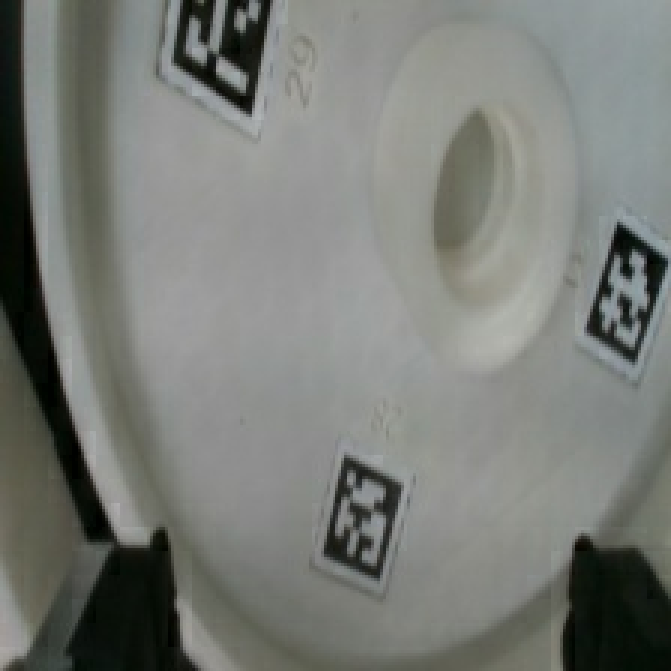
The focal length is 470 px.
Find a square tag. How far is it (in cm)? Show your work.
Position in the image: (220, 55)
Edge pixels: (163, 50), (269, 69)
Size in the image = √((269 - 163)² + (69 - 50)²) = 108 px
Actual size ≈ 2.5 cm
Depth = focal length · actual size / size in the image = 470 · 2.5 / 108 = 10.9 cm
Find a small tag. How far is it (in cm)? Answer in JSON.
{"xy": [624, 319], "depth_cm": 14.2}
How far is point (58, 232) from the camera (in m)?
0.107
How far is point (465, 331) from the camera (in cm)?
10.9
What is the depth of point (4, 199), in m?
0.122
